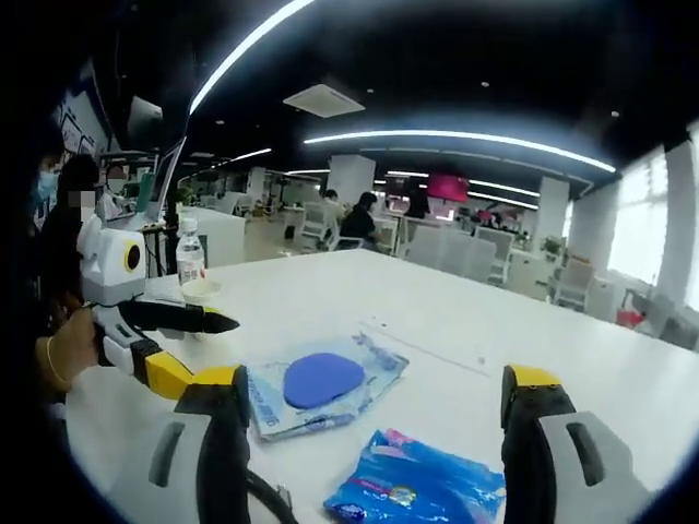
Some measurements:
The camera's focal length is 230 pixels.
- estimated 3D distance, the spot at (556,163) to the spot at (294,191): 5976 millimetres
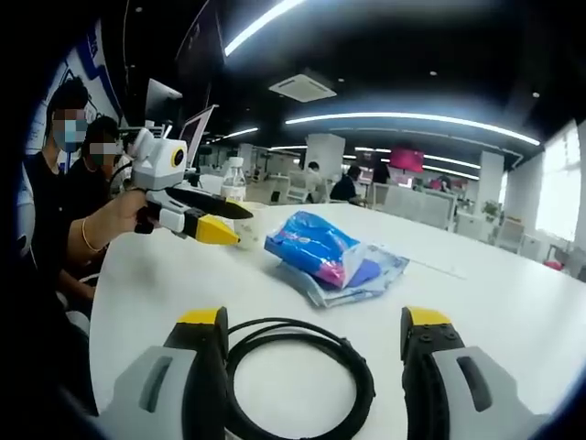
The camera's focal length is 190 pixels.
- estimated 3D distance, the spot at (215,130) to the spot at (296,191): 3747 millimetres
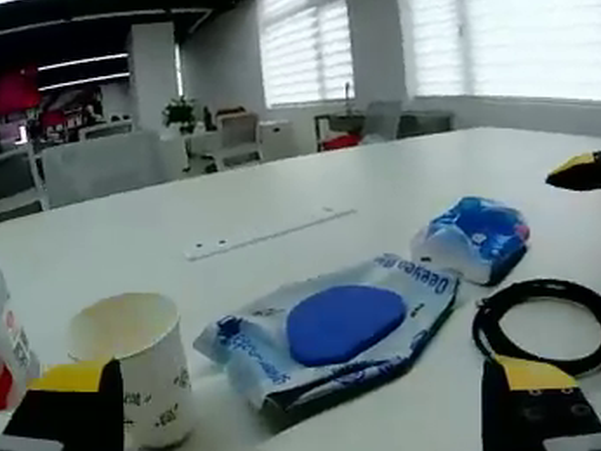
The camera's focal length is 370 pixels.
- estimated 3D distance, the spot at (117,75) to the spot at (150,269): 6243 millimetres
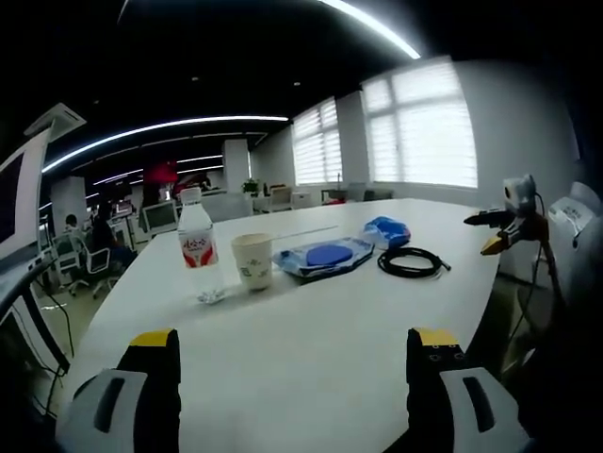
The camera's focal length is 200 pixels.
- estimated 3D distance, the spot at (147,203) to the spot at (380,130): 3430 millimetres
